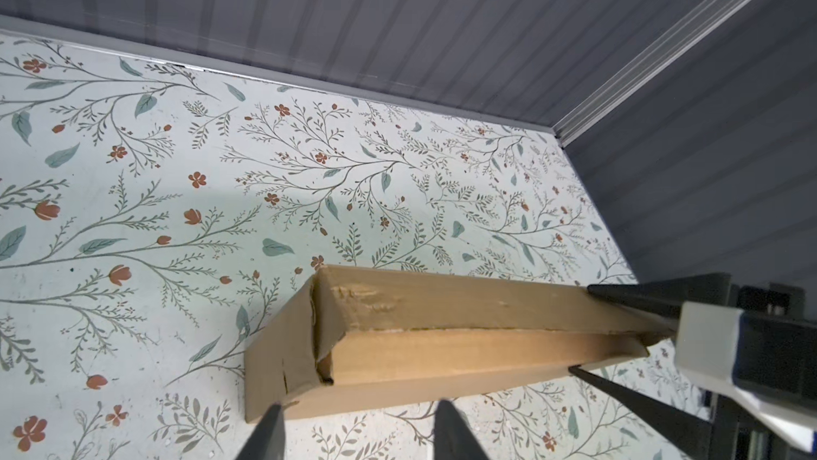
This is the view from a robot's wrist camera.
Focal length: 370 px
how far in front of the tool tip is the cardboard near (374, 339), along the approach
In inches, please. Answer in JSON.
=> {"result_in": 2.9}
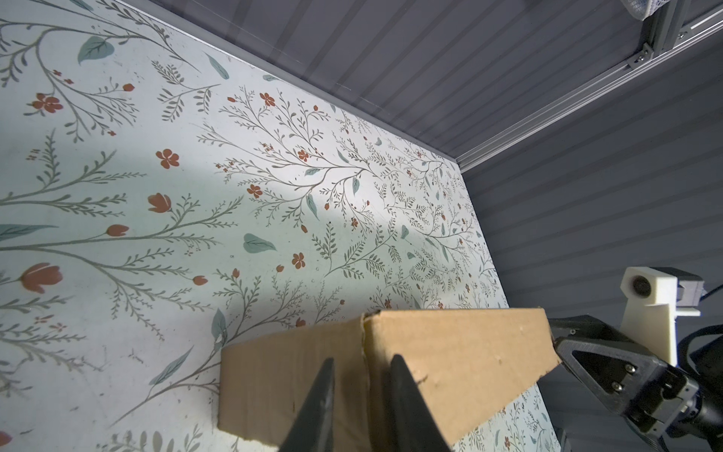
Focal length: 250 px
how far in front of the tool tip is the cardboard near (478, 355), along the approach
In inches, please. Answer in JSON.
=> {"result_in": 1.5}
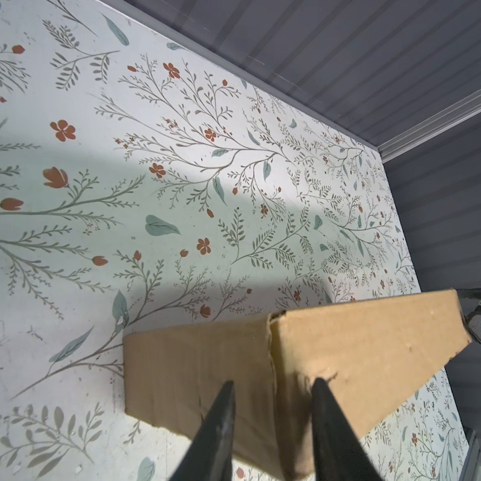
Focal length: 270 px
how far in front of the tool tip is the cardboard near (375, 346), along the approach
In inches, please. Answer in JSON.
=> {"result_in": 1.5}
